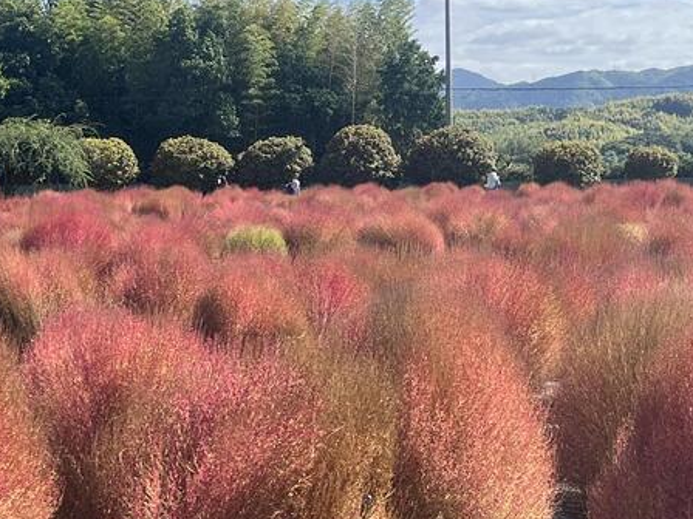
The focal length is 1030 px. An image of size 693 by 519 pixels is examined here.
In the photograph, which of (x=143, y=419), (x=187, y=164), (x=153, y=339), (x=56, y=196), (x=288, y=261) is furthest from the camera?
(x=187, y=164)

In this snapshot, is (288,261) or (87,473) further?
(288,261)

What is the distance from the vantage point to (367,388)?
11.7 ft

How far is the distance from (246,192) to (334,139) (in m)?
10.6

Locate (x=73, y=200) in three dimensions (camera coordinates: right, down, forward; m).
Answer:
(-4.51, -0.99, 17.25)

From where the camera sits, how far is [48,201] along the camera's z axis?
1743cm

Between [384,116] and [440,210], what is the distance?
2880 centimetres

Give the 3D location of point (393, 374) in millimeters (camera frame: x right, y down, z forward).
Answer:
(189, 460, 4119)

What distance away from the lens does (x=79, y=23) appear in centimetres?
4522

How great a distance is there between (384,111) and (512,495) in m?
40.2

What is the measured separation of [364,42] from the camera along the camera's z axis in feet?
152

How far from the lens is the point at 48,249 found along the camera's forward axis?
30.6 ft

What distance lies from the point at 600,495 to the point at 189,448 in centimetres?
164

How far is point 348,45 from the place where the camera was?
44.7 metres

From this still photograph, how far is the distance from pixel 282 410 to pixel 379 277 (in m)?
4.26

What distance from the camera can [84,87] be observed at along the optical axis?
144 feet

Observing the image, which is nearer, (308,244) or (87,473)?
(87,473)

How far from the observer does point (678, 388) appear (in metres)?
3.80

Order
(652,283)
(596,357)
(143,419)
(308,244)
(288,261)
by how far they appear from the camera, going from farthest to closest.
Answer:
(308,244) > (288,261) > (652,283) > (596,357) > (143,419)

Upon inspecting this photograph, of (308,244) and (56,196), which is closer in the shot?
(308,244)

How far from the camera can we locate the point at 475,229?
43.1 feet

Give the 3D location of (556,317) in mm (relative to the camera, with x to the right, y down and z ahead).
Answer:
(1364, 378, 6640)

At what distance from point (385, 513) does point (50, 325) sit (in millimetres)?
2064
